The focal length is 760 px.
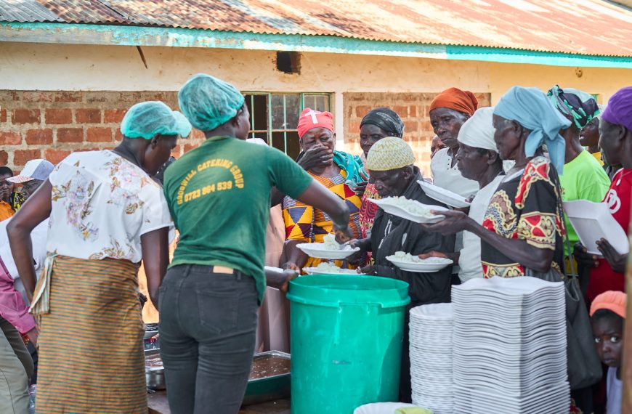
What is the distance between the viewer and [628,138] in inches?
151

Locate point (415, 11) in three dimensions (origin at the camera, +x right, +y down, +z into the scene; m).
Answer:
(1.41, -2.77, 10.73)

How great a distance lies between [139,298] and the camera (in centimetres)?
377

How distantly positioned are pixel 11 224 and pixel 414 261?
6.47 feet

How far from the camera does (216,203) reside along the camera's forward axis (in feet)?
9.92

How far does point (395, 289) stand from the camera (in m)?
3.74

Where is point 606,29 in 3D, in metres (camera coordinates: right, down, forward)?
(4.97, -3.04, 12.98)

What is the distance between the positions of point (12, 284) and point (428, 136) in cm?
661

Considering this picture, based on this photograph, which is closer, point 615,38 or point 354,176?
point 354,176

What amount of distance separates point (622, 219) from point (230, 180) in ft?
6.80

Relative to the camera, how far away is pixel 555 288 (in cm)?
321

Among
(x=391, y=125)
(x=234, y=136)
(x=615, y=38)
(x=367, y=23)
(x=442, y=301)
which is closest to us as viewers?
(x=234, y=136)

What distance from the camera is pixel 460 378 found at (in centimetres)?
337

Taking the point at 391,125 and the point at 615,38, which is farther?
the point at 615,38

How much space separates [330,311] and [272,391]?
89 cm

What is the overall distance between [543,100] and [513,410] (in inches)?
53.5

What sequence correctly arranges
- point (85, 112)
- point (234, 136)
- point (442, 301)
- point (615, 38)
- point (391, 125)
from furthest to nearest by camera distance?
1. point (615, 38)
2. point (85, 112)
3. point (391, 125)
4. point (442, 301)
5. point (234, 136)

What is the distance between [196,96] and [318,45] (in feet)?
16.2

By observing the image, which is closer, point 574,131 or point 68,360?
point 68,360

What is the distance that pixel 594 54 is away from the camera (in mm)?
10500

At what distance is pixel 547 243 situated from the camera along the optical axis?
323 centimetres

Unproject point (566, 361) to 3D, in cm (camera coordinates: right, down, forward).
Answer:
(109, 67, 330)

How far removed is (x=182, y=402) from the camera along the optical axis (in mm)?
3219
